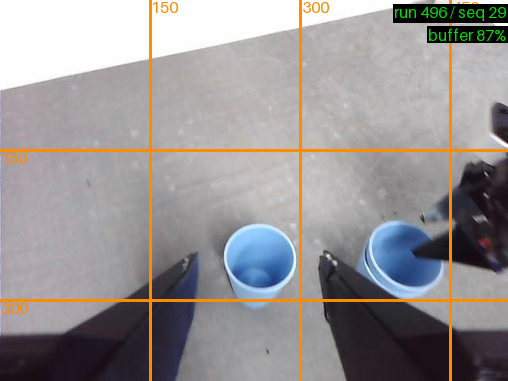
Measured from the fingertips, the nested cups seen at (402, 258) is 38.3 cm away.
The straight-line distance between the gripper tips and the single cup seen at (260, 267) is 38.9 cm.
